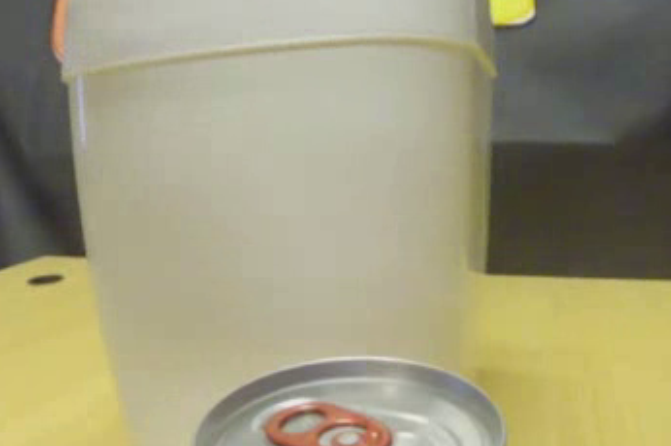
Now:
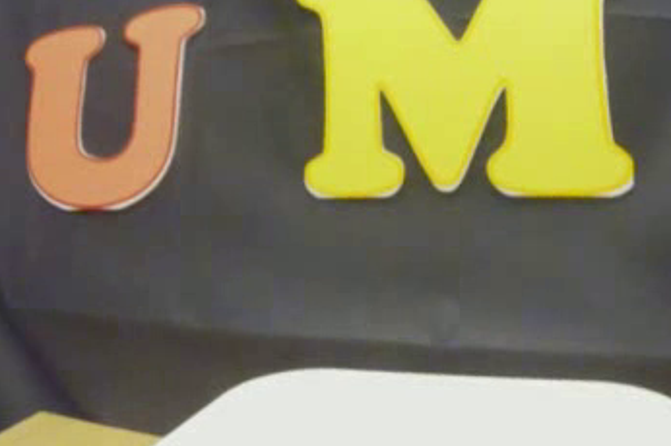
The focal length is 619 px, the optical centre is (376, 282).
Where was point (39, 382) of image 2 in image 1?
[41, 221]
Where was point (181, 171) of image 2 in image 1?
hidden
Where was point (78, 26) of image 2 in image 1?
out of view
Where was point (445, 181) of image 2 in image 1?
hidden
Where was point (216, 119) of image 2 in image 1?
out of view
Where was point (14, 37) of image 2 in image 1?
out of view
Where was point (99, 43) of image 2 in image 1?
out of view
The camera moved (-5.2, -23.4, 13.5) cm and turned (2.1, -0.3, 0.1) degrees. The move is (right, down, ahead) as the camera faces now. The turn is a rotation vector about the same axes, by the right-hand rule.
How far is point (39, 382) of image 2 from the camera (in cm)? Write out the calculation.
In image 1: (41, 221)
Lens distortion: too large to triangulate
Depth by eye ~ 84.2 cm
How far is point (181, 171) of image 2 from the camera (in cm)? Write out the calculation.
In image 1: hidden, so can't triangulate
Depth by eye ~ 69.8 cm
